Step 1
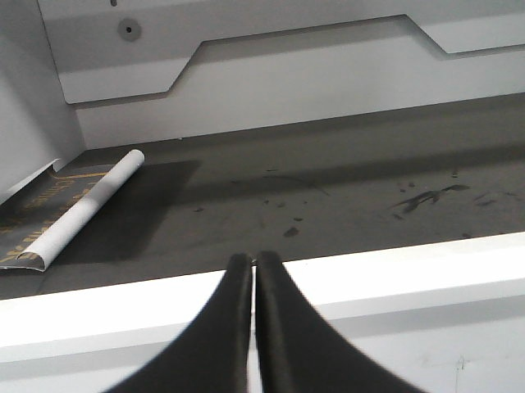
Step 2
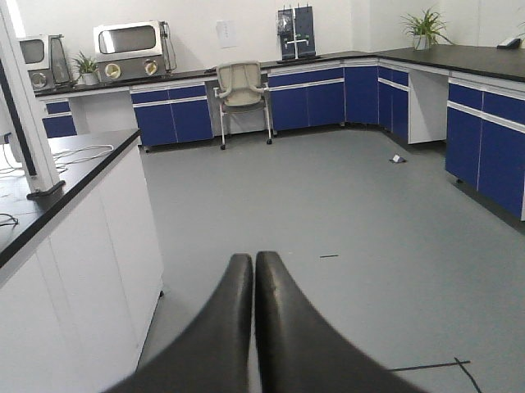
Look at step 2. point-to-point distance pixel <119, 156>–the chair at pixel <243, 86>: 2.943 metres
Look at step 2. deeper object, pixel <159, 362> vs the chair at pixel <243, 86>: the chair at pixel <243, 86>
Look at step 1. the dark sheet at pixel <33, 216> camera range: 0.673 metres
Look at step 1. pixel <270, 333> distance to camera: 0.079 metres
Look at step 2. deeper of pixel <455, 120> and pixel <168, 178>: pixel <168, 178>
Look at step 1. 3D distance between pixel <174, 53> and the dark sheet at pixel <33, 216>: 0.537 metres
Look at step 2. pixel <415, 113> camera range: 3.371 metres
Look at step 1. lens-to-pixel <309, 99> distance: 1.090 metres
